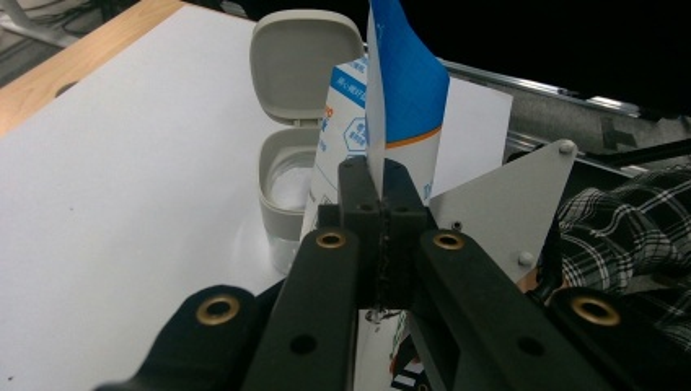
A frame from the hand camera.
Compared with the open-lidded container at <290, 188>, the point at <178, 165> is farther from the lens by 10.1 cm.
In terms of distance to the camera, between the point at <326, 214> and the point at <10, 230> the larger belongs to the point at <10, 230>.
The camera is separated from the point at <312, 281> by 6.6 cm.
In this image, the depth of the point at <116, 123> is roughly 39.0 cm.
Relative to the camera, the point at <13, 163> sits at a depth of 34.9 cm.
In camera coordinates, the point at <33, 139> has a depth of 36.9 cm.
